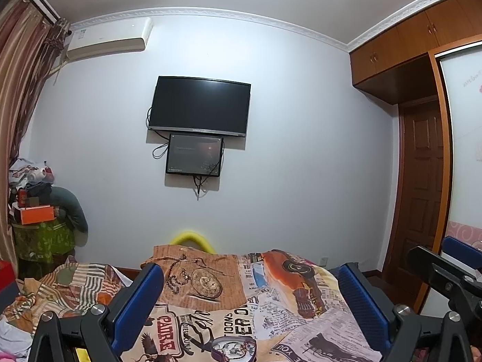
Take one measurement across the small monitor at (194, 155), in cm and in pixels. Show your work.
Actual span ≈ 30.6 cm
Edges: (192, 176), (197, 134)
Span in the image = √((197 − 192)² + (176 − 134)²) = 42 px
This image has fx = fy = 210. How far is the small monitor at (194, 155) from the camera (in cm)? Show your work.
Depth = focal length × actual span ÷ span in the image = 210 × 30.6 ÷ 42 = 153.0 cm
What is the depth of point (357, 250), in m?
2.01
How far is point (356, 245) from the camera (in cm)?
199.8
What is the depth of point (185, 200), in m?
1.55
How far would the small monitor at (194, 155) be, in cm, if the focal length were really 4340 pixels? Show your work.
Depth = focal length × actual span ÷ span in the image = 4340 × 30.6 ÷ 42 = 3162.0 cm
